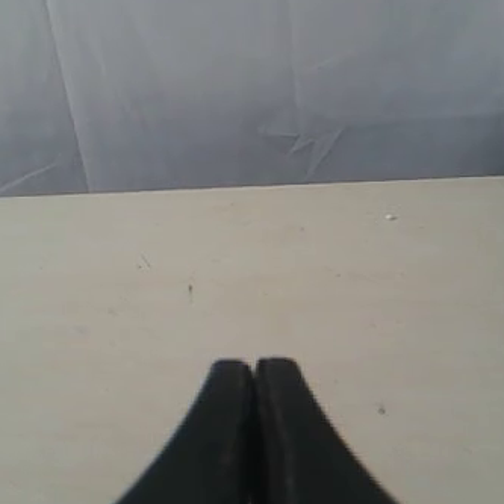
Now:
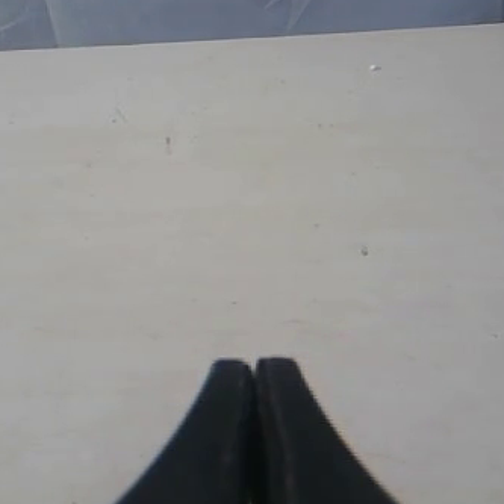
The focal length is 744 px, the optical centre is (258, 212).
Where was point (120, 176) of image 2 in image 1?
[143, 324]
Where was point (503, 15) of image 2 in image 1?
out of view
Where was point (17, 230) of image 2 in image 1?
[40, 379]
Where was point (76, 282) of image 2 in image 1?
[95, 435]
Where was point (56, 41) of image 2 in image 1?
[88, 187]
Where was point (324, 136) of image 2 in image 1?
[342, 287]
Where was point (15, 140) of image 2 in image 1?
[44, 285]
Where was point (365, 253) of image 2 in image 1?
[383, 411]
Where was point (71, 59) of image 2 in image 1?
[101, 205]
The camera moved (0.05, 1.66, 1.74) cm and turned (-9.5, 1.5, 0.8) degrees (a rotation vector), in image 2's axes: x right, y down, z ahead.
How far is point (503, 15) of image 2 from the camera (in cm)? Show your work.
Same point in image 1: out of view, so can't triangulate
Depth by eye ≈ 78.3 cm
